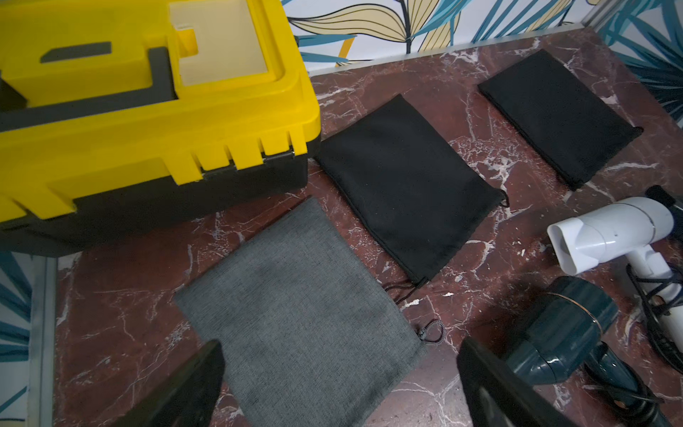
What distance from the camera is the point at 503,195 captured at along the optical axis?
1.207ft

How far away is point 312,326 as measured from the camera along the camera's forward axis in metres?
0.305

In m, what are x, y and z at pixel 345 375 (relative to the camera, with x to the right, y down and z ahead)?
(0.006, 0.185, 0.291)

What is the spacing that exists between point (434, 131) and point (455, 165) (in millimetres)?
67

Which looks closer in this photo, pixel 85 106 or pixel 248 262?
pixel 85 106

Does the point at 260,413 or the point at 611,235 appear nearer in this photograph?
the point at 260,413

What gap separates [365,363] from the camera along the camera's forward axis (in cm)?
29.7

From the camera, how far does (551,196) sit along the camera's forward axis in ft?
1.343

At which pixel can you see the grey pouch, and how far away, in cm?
[296, 306], 31.1 cm

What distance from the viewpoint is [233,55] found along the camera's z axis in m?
0.206

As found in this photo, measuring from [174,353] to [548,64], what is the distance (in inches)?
31.65

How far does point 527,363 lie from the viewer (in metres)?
0.267

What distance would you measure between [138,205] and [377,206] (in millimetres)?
286

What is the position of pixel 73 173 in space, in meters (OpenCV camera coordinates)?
(-0.201, -0.028, 0.179)

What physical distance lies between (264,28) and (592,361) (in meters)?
0.514

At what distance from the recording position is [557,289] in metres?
0.310

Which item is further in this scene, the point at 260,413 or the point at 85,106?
the point at 260,413

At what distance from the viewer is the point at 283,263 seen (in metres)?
0.323
